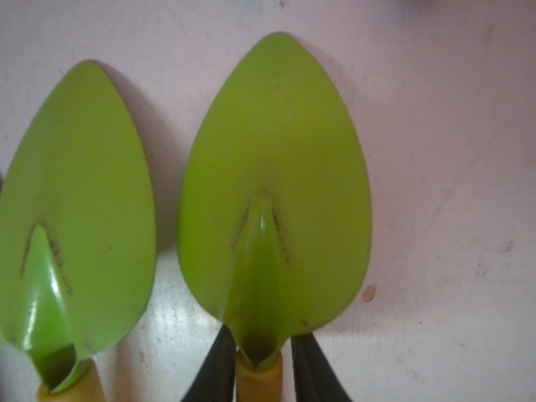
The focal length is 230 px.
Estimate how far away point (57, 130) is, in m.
0.08
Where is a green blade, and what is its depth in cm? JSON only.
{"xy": [254, 289], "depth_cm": 7.2}
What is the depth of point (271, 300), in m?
0.07
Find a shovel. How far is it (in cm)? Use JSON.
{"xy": [73, 253], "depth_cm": 7.5}
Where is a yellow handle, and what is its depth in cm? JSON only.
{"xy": [259, 387], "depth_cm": 7.4}
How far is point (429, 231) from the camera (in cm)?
9.9
